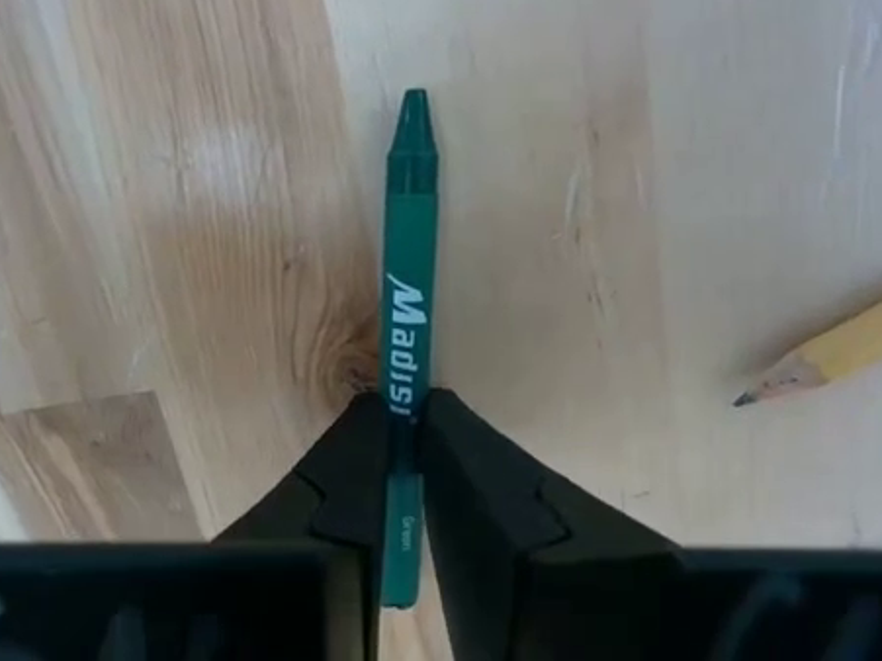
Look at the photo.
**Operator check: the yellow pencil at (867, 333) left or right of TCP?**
The answer is right.

